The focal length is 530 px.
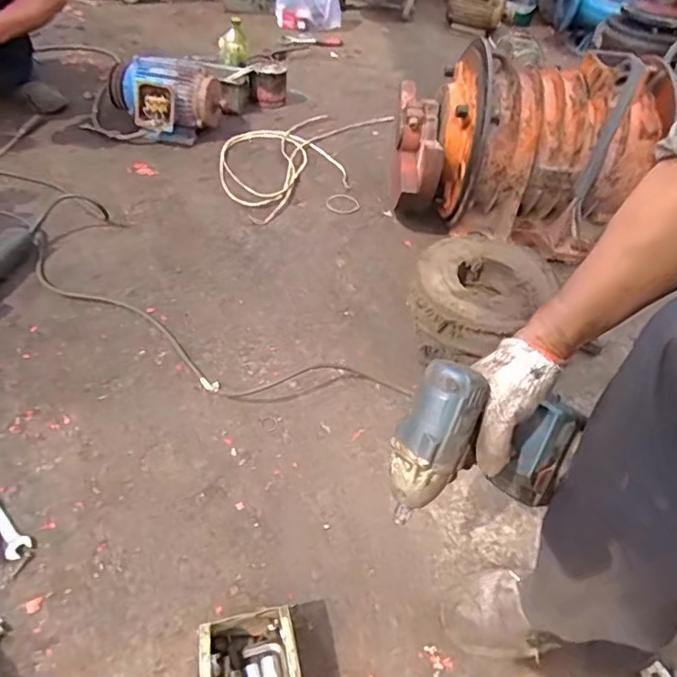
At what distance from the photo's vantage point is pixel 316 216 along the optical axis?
1.25 metres

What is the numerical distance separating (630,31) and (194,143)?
143.1 centimetres

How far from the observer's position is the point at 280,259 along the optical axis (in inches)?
45.58

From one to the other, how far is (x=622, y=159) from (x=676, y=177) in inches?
28.31

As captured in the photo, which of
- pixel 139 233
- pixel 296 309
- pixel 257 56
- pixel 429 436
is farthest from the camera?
pixel 257 56

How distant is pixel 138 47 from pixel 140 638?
197.4cm

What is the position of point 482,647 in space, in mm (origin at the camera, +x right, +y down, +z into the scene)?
(182, 388, 670)

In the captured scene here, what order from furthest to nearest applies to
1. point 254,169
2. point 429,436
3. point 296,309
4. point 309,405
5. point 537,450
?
1. point 254,169
2. point 296,309
3. point 309,405
4. point 537,450
5. point 429,436

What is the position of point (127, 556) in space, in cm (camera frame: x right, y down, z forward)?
(-28.1, 29.1, 71.2)

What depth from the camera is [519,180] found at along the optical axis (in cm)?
107.9

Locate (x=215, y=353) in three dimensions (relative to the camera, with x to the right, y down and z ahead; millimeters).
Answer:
(-221, 27, 955)

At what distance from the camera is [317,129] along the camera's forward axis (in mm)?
1506

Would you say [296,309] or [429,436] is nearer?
[429,436]

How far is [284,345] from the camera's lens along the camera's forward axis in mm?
989

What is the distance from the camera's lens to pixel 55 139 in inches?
55.47

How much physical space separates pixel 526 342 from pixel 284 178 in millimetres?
982

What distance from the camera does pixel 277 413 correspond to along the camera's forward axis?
0.89m

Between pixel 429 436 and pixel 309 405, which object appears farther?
pixel 309 405

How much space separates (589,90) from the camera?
1026 mm

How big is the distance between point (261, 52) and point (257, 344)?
44.82 inches

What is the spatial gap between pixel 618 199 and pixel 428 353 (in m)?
0.58

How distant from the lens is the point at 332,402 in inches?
35.96

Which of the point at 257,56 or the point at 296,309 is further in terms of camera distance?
the point at 257,56
